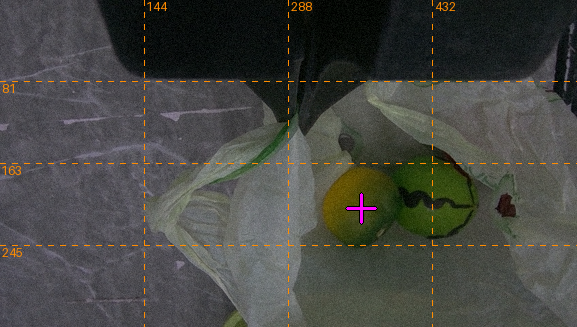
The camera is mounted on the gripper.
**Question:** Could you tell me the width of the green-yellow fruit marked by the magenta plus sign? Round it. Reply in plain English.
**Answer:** The real-world width of the green-yellow fruit marked by the magenta plus sign is close to 0.07m.

